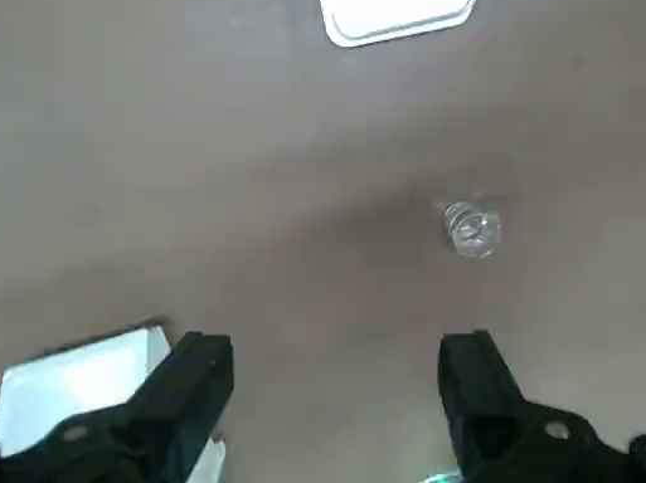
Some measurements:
To fit around the measuring cup, the fingers should spread 6.6cm.
